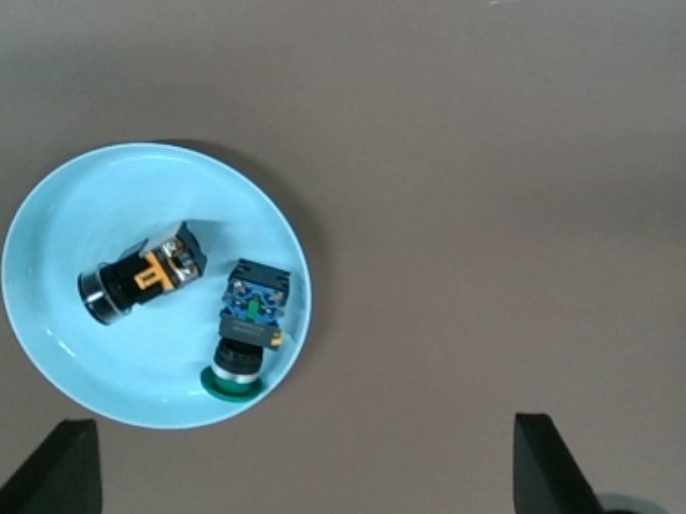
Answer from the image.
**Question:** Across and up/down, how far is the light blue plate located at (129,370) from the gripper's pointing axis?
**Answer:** 13.6 cm to the left, 9.5 cm down.

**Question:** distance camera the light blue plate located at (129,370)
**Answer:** 45.1 cm.

